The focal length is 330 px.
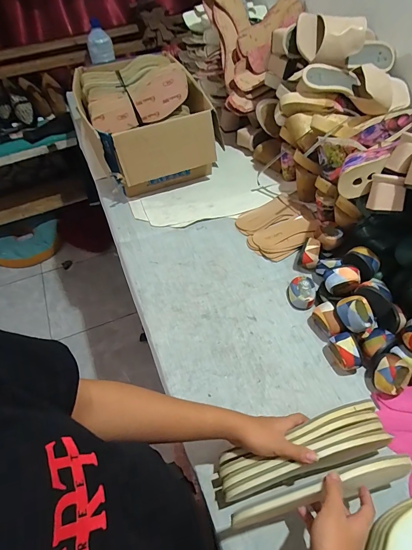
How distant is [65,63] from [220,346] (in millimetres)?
1136

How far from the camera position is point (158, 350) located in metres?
0.60

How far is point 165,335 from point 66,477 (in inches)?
17.02

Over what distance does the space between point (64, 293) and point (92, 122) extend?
0.97 meters

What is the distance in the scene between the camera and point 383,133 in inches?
26.29

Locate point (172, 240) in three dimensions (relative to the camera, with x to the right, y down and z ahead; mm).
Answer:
(-78, -81, 760)

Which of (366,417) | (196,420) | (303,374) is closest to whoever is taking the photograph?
(196,420)

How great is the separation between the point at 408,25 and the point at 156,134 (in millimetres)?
544

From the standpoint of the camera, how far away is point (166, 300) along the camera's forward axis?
66.2cm

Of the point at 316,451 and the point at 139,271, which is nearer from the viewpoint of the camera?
the point at 316,451

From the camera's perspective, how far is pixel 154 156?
74.8 centimetres

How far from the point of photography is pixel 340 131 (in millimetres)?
639

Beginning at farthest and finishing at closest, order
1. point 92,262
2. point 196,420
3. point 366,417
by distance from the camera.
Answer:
point 92,262, point 366,417, point 196,420

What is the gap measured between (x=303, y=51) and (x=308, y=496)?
0.78 meters

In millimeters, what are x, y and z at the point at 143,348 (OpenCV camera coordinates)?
(-261, 310, 1371)

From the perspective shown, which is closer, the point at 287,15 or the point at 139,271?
the point at 139,271

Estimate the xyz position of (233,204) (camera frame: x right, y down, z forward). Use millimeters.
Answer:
(69, -176, 811)

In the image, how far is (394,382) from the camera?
52.5 centimetres

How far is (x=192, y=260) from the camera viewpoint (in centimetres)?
72.6

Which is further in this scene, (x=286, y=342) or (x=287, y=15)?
(x=287, y=15)

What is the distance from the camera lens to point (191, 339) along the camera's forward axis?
2.016 feet

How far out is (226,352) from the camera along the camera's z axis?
599mm

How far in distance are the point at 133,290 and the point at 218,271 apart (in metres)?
0.18
